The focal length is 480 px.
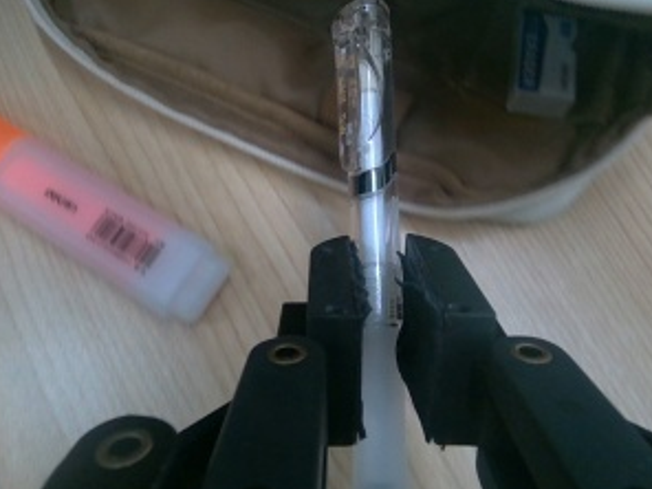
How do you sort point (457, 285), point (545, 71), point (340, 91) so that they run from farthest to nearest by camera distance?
point (545, 71) → point (340, 91) → point (457, 285)

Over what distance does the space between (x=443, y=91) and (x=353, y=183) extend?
76 millimetres

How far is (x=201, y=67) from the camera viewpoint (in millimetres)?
167

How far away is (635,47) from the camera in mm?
145

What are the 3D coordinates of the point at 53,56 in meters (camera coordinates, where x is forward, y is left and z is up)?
(0.183, 0.103, 0.071)

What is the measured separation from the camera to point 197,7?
174 millimetres

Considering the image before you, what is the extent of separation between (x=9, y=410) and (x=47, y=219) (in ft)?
0.19

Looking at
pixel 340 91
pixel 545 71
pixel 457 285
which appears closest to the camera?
pixel 457 285

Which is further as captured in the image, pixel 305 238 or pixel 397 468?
pixel 305 238

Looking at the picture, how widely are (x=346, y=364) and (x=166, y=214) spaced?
0.360 ft

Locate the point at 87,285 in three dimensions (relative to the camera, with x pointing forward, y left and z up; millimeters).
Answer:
(154, 76, -13)

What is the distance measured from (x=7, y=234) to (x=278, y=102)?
0.10 meters

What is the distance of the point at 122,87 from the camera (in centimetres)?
16.3

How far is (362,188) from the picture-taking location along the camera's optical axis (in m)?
0.10

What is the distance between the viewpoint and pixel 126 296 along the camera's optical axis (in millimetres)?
152

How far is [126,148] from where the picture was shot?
0.552 ft

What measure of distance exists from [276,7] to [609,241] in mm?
137

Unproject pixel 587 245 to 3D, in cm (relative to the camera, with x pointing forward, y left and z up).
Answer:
(14.6, -8.1, 0.0)

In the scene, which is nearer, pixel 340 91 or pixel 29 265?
pixel 340 91

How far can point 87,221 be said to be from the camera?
0.474ft

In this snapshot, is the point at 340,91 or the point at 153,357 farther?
the point at 153,357

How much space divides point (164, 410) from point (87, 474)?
0.319 feet

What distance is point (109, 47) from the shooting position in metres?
0.17
